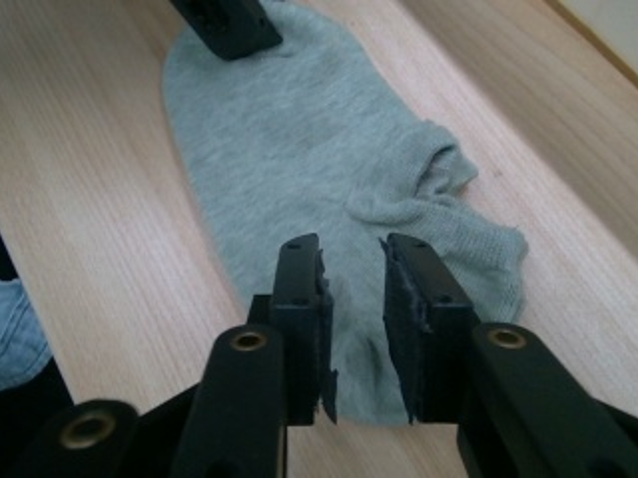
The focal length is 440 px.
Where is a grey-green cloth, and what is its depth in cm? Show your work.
Position in the image: (312, 156)
Opposite edges: (233, 279), (419, 120)
Size in the image = sqrt((419 - 233)**2 + (279 - 120)**2) = 245 px
Actual size ~ 8.3 cm
Depth = focal length * actual size / size in the image = 440 * 8.3 / 245 = 14.9 cm
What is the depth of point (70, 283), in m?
0.151
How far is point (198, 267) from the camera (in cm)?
14.8
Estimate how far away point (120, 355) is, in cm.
14.3
